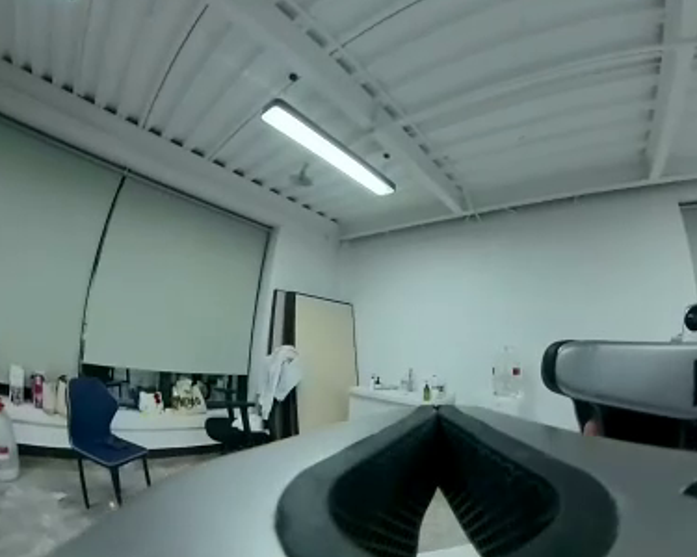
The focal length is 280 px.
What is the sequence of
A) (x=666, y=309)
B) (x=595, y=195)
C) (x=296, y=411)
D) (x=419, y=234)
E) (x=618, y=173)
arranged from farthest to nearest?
(x=419, y=234) > (x=296, y=411) > (x=595, y=195) > (x=618, y=173) > (x=666, y=309)

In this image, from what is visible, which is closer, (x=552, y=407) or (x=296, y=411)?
(x=552, y=407)

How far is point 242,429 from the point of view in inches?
98.87

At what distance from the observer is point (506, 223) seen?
2703 millimetres

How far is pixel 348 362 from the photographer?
3700 mm

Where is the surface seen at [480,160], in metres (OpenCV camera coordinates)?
(1.190, -1.135, 2.303)

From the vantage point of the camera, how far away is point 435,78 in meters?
1.571

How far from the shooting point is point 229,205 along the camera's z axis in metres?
3.360

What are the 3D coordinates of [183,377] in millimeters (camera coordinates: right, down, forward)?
(-1888, 1083, 3047)

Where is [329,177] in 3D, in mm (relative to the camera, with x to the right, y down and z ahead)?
(-236, -1118, 3090)

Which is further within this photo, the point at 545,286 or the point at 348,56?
the point at 545,286

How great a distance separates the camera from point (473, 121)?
73.25 inches

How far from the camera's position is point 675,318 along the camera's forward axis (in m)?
1.337

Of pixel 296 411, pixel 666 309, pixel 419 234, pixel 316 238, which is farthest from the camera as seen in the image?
pixel 316 238

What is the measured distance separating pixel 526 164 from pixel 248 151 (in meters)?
2.778

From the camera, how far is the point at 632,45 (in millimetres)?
772

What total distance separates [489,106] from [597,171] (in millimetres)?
1388

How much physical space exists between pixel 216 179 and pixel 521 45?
10.524ft

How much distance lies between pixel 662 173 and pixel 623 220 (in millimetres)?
597

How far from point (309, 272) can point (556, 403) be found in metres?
3.392

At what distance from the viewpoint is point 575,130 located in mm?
1598

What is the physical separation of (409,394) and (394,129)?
255.8cm

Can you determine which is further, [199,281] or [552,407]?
[199,281]
